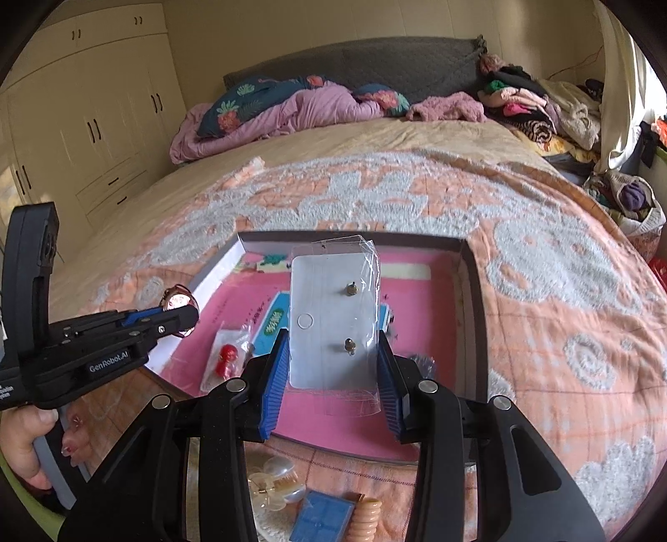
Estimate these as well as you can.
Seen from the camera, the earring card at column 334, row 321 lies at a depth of 11 centimeters.
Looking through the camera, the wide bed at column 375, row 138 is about 83 centimeters away.
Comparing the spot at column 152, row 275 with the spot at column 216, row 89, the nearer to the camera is the spot at column 152, row 275.
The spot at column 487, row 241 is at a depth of 30 centimeters.
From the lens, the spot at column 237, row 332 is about 24 centimeters away.
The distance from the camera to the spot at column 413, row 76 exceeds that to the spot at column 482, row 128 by 47 centimeters.
